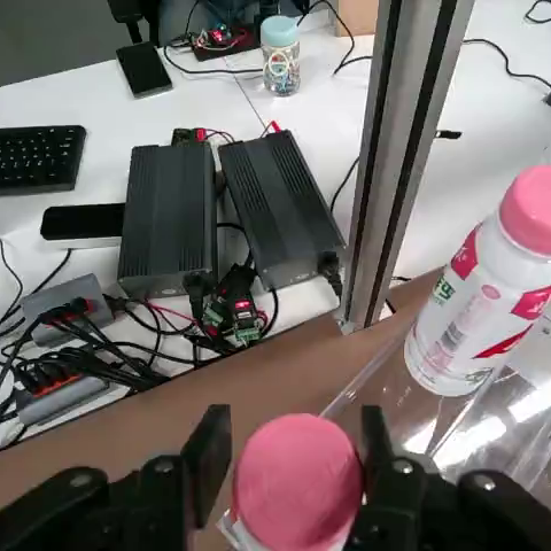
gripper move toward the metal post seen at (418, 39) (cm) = right by 6 / up by 17 / forward by 11
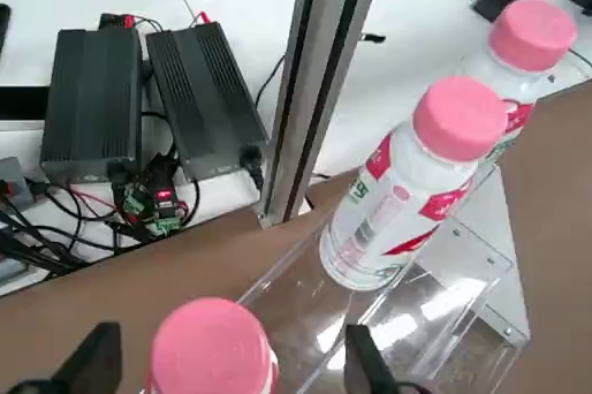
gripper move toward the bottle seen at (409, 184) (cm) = right by 8 / up by 4 / forward by 8
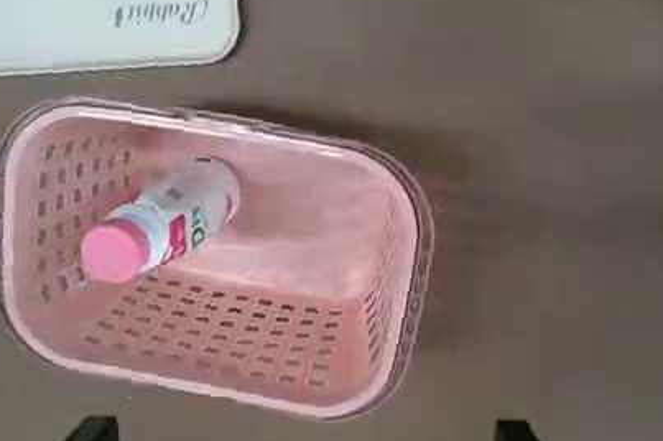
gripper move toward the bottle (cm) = left by 11 / up by 2 / forward by 30
